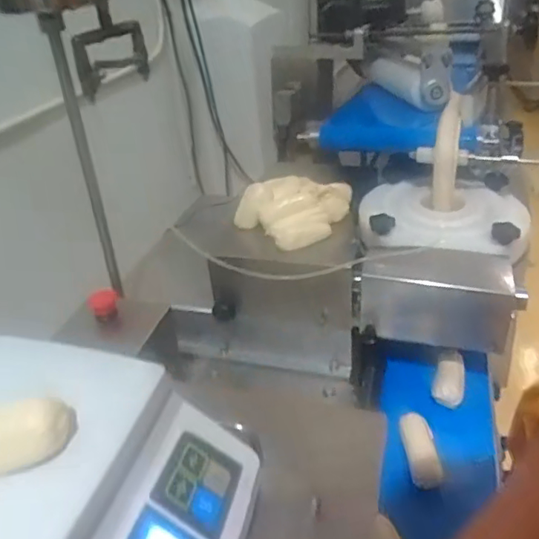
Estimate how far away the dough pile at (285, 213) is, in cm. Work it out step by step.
Opposite edges: (235, 213), (348, 213)
Real size ≈ 19.2 cm
Apparent size = 348 - 235 = 113 px
Focal length ≈ 530 px
Distance = focal length × real size / apparent size = 530 × 19.2 / 113 = 90.1 cm
